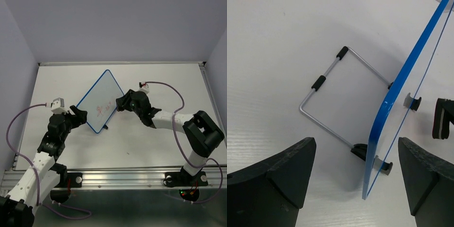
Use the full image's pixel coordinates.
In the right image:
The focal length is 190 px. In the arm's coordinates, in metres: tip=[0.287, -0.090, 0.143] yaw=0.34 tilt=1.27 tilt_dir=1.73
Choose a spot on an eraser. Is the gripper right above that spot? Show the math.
Eraser: at (440, 124)
Going straight down, the gripper lands at: (310, 160)
Error right in the image: about 0.198 m
Error up in the image: about 0.062 m
Image right, in the arm's axes = (cos(yaw), sin(yaw)) = (cos(0.34), sin(0.34)) = (0.943, 0.333)
Image up, in the arm's axes = (-sin(yaw), cos(yaw)) = (-0.333, 0.943)
Move = error right * image right + error up * image up = 0.198 * (0.943, 0.333) + 0.062 * (-0.333, 0.943) = (0.166, 0.124) m
Target = tip + move = (0.287, -0.090) + (0.166, 0.124) = (0.453, 0.034) m
Distance to move = sqrt(0.166^2 + 0.124^2) = 0.207 m
Lined up (within 0.02 m)? 0.207 >= 0.02, so no
